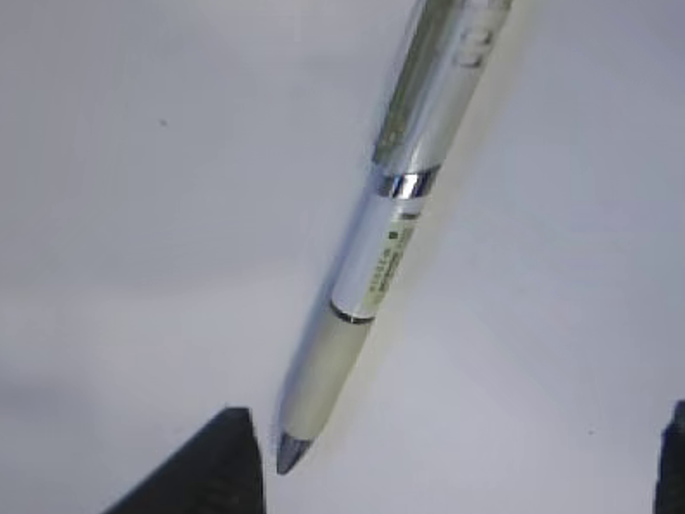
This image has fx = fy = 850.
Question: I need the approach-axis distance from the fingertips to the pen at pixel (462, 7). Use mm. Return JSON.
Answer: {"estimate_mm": 71}

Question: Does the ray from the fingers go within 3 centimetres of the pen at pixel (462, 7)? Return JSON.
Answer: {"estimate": false}

